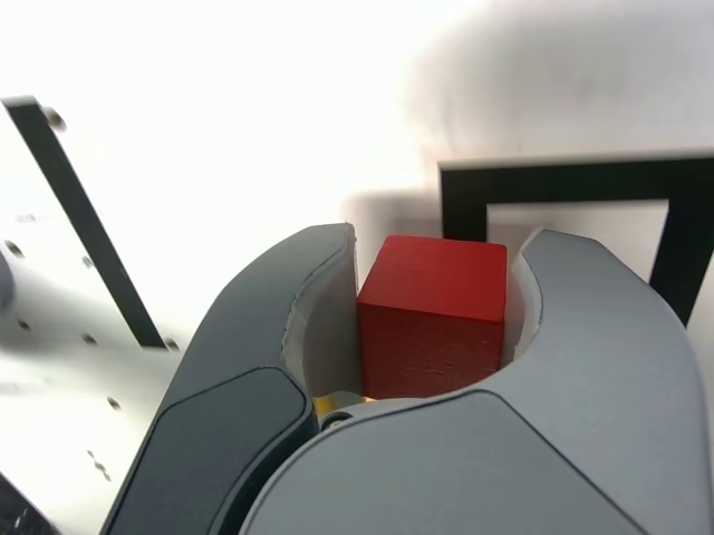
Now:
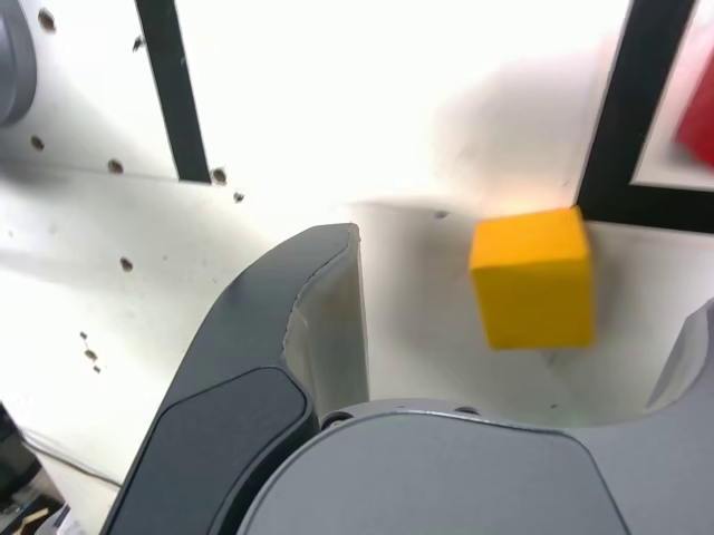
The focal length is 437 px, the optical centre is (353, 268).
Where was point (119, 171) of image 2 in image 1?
[94, 342]
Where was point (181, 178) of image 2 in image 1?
[142, 345]
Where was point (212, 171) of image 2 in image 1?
[165, 341]
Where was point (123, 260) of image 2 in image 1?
[110, 401]
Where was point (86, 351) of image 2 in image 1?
[95, 464]
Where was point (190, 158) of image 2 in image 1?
[145, 332]
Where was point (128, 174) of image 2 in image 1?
[101, 344]
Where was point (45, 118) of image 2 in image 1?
[27, 310]
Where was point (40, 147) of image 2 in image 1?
[27, 328]
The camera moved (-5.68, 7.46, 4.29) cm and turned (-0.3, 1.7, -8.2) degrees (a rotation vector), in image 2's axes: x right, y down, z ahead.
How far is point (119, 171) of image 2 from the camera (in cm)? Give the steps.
Match in image 1: (94, 342)
Lens distortion: small
With the camera's turn undone = (94, 342) rotated by (0.3, -1.7, 8.2) degrees = (68, 302)
Parallax in y = 302 − 171 = 131 px
Pixels from centre = 302 − 268 = 34 px
Depth = (focal length × move down − pixels from centre × move ahead) / parallax = (437 × 7.46 − 34 × 4.29) / 131 = (3260.02 − 145.86) / 131 = 3114.16 / 131 = 23.8 cm
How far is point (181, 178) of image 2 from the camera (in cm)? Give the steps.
Match in image 1: (142, 345)
Lens distortion: small
With the camera's turn undone = (142, 345) rotated by (0.3, -1.7, 8.2) degrees = (117, 312)
Parallax in y = 312 − 178 = 134 px
Pixels from centre = 312 − 268 = 44 px
Depth = (focal length × move down − pixels from centre × move ahead) / parallax = (437 × 7.46 − 44 × 4.29) / 134 = (3260.02 − 188.76) / 134 = 3071.26 / 134 = 22.9 cm
